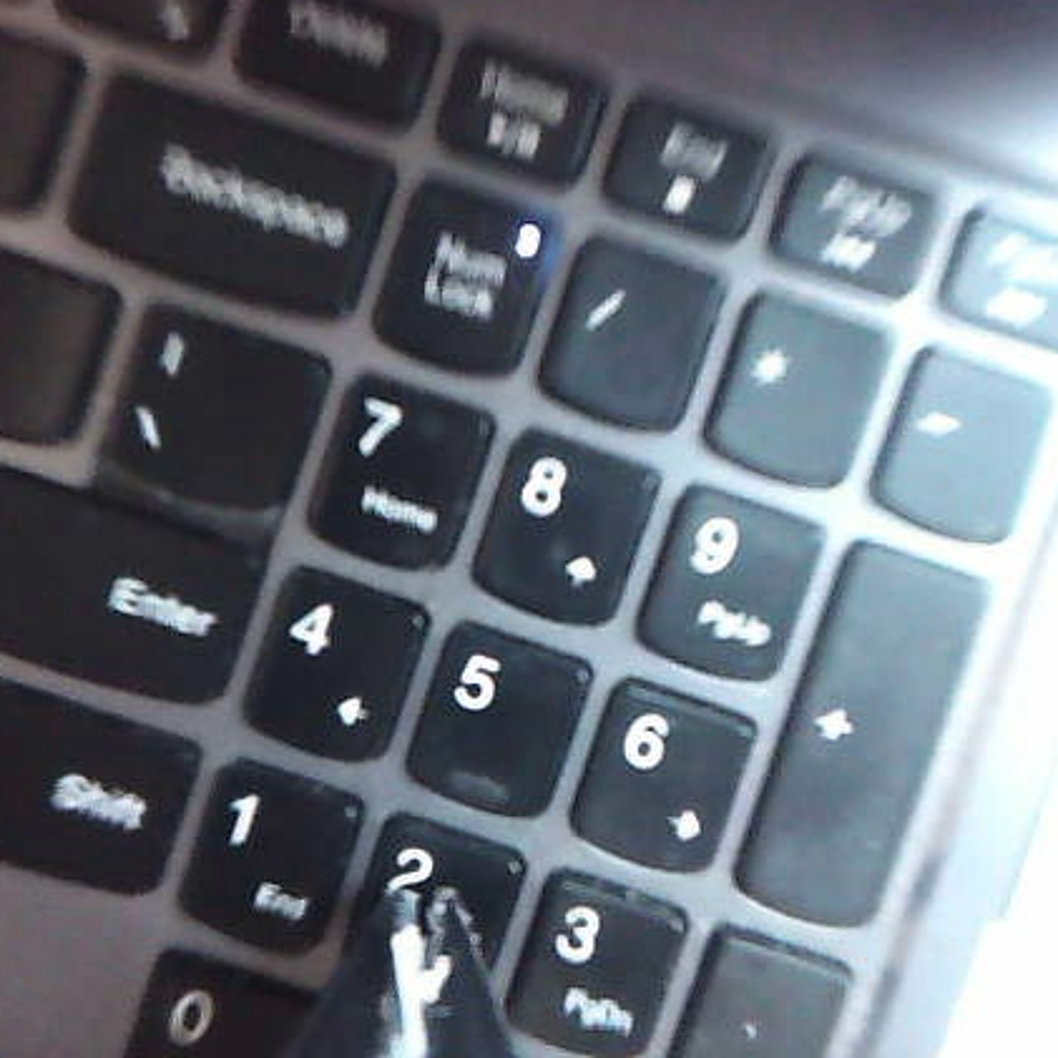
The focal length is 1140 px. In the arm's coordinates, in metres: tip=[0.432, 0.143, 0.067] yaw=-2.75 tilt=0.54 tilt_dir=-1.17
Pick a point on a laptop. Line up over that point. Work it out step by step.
Laptop: pixel (413, 368)
Spot straight below the gripper: (421, 864)
Error right in the image ~ -0.001 m
Error up in the image ~ 0.044 m
Image right, in the arm's axes = (cos(yaw), sin(yaw)) = (cos(-2.75), sin(-2.75)) = (-0.924, -0.382)
Image up, in the arm's axes = (-sin(yaw), cos(yaw)) = (0.382, -0.924)
Move = error right * image right + error up * image up = -0.001 * (-0.924, -0.382) + 0.044 * (0.382, -0.924) = (0.018, -0.040) m
Goal = tip + move = (0.432, 0.143) + (0.018, -0.040) = (0.450, 0.103) m
Length of the move = sqrt(0.018**2 + (-0.040)**2) = 0.044 m
Lined up to begin with (within 0.02 m)? 0.044 >= 0.02, so no
